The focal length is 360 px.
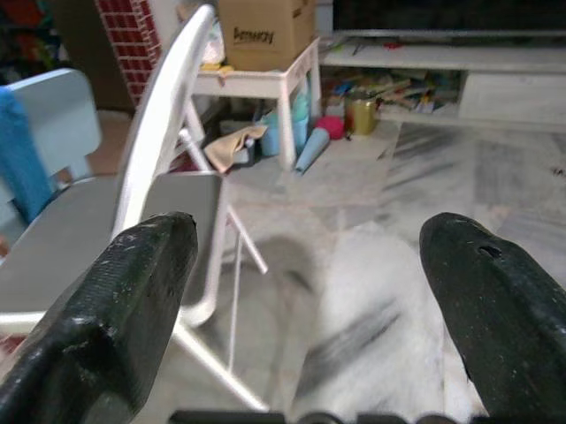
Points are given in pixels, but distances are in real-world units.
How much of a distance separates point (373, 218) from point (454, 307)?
1.14 m

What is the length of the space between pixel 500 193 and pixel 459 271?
4.426 feet

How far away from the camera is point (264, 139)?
1.47 metres

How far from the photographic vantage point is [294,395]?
2.633ft

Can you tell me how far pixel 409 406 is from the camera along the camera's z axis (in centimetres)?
76.4

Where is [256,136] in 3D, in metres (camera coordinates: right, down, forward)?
(-0.112, -0.290, 1.405)

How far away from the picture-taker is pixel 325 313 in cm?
94.7

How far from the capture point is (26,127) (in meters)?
0.66

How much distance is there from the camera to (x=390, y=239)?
1.12 meters

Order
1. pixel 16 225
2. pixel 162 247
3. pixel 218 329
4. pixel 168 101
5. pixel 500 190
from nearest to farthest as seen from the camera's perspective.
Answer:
pixel 162 247 < pixel 168 101 < pixel 16 225 < pixel 218 329 < pixel 500 190

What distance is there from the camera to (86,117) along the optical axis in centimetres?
79.1

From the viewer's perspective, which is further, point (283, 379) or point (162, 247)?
point (283, 379)

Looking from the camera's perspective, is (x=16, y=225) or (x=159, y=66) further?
(x=16, y=225)

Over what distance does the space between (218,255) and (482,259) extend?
59.3 cm

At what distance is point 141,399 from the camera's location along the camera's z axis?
7.1cm

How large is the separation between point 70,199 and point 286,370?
606 millimetres

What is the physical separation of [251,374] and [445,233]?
0.85m

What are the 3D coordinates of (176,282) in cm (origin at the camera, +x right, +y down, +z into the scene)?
(-2.6, 1.7, 8.5)

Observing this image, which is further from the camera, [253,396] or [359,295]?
[359,295]

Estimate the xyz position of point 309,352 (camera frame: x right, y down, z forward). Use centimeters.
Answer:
(5.6, 34.2, 87.3)

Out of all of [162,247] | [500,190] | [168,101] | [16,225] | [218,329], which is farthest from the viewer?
[500,190]

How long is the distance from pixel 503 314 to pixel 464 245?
18mm

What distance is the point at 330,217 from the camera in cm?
122.2
